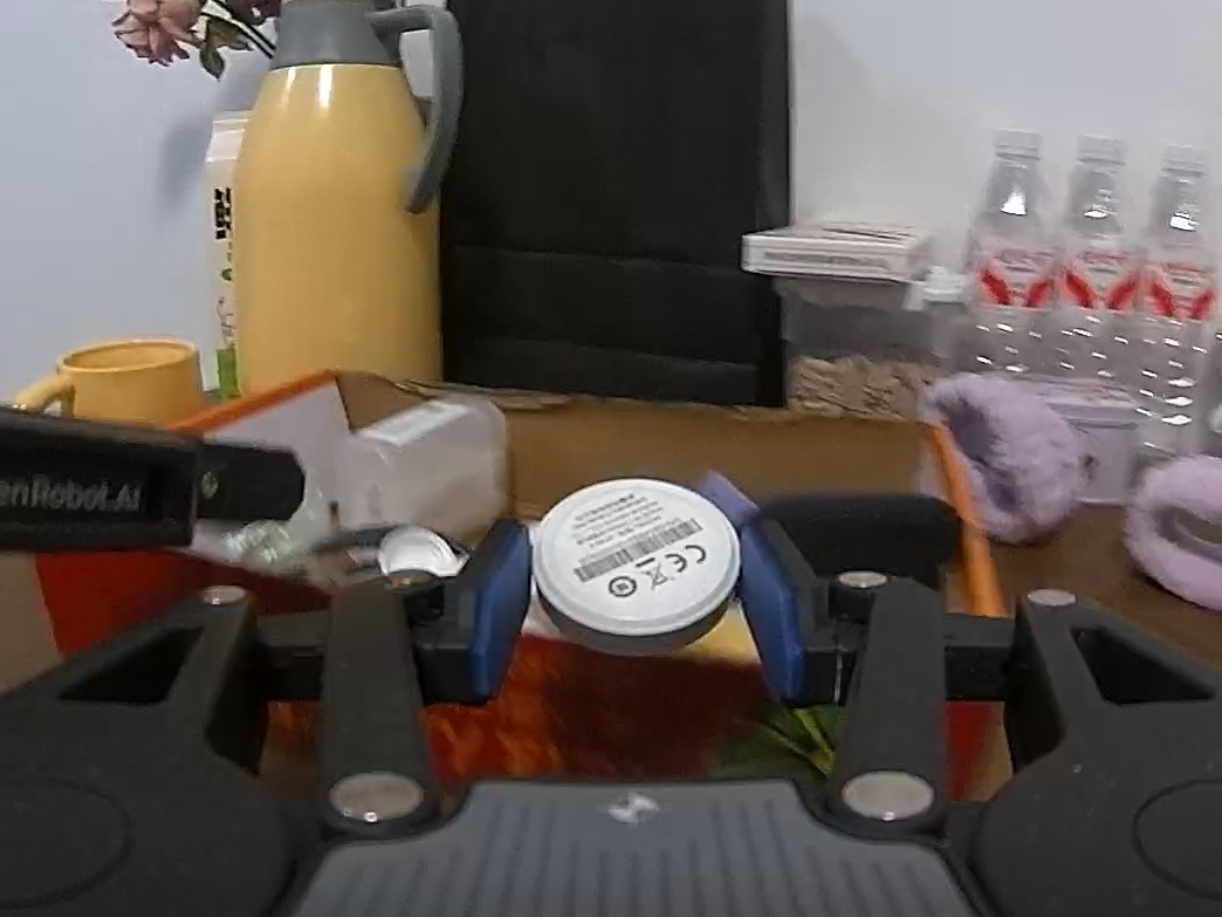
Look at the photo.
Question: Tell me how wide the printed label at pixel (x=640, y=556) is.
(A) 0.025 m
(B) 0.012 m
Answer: A

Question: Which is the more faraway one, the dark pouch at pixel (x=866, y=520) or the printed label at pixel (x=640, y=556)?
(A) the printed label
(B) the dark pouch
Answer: B

